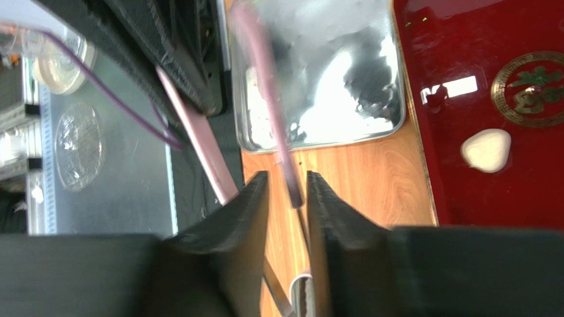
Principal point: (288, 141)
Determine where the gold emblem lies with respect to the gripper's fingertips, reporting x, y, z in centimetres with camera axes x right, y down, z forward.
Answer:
(18.4, -5.4, 7.4)
